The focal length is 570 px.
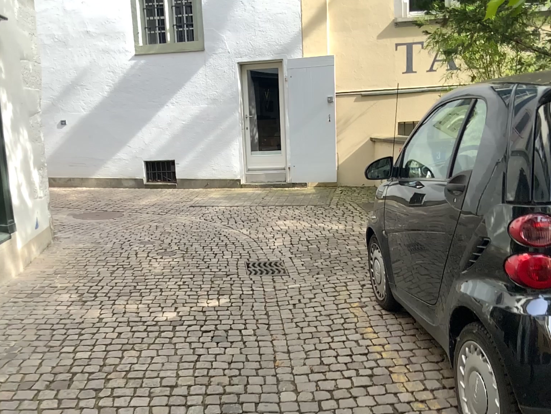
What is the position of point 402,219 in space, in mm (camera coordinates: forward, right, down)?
(3320, 721, 70)

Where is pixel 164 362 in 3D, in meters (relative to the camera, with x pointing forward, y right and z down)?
(3.40, -0.67, 0.93)

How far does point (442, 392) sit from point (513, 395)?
0.97 m

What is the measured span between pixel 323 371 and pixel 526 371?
1443 millimetres

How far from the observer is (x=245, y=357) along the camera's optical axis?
3.49 meters

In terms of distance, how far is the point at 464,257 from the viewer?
267 cm

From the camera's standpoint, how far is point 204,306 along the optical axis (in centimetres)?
450

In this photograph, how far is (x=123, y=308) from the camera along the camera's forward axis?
4.41m

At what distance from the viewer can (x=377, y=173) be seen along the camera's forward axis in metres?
3.61

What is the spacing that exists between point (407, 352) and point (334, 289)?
4.67 feet

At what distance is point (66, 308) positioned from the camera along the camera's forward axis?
4383 millimetres

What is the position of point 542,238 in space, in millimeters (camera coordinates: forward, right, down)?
(2045, 926, 108)

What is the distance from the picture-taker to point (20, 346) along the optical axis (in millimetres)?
3594

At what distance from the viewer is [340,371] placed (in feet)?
10.8

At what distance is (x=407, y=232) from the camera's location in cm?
329
